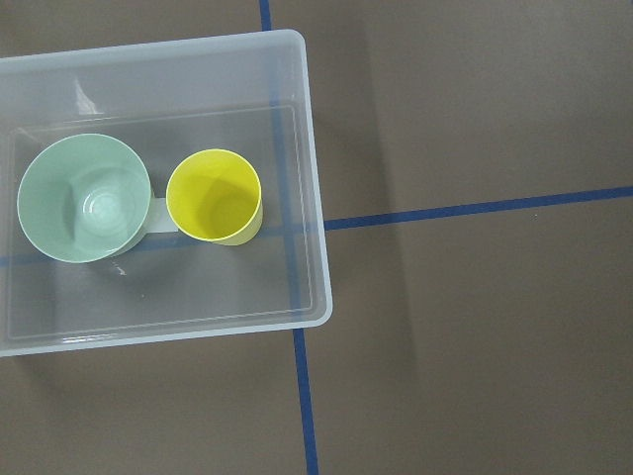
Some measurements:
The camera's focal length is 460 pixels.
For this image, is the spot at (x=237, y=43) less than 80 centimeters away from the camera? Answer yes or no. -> yes
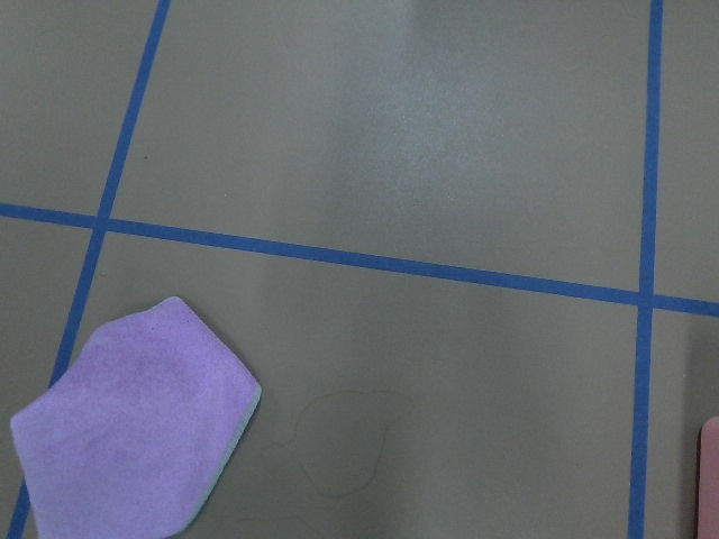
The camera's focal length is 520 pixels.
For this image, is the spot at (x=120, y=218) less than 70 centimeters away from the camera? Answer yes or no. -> yes
